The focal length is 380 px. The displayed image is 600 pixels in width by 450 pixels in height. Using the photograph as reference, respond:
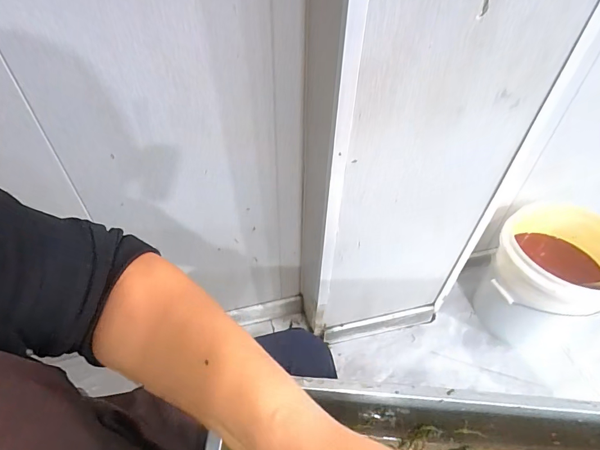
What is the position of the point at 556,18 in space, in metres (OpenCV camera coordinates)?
(0.366, -0.296, 0.580)

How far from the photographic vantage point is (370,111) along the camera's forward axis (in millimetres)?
601

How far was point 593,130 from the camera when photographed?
44.37 inches

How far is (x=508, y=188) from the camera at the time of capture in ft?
3.63

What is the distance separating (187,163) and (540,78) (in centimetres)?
62.6

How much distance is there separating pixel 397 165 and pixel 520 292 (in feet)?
1.90

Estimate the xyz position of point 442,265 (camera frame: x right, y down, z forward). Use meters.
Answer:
(0.352, 0.101, 0.984)

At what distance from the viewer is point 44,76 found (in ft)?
1.76

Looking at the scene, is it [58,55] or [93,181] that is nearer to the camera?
[58,55]

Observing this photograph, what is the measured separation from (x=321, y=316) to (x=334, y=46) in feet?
2.24

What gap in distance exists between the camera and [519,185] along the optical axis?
1.10 m

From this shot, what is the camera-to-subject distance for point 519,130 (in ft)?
2.31

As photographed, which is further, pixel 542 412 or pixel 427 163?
pixel 427 163

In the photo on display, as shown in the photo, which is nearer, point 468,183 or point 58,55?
point 58,55

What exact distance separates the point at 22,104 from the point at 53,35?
13.0cm

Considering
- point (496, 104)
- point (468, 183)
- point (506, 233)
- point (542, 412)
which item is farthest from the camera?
point (506, 233)

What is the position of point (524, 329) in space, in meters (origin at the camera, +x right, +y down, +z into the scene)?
(0.637, 0.301, 1.146)

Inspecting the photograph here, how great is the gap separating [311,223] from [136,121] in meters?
0.48

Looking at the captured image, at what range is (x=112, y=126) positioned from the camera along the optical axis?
0.62 metres

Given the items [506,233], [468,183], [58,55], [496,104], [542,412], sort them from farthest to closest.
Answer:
[506,233], [468,183], [496,104], [58,55], [542,412]

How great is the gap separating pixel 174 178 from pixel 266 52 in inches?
12.20

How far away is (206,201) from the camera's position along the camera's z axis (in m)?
0.82

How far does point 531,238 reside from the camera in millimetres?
1167
